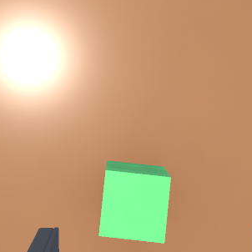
The segment joining the point at column 229, row 8 and the block at pixel column 135, row 202 has a length of 110 mm.
The point at column 103, row 22 is at a depth of 217 mm.
The point at column 245, row 234 is at a depth of 226 mm.
Seen from the camera, the block at pixel column 135, row 202 lies at a depth of 194 mm.
The distance from the camera to the point at column 122, row 107 is 220 mm.
The 3D distance between the point at column 103, row 142 and the point at column 82, row 79 comes to 34 mm.
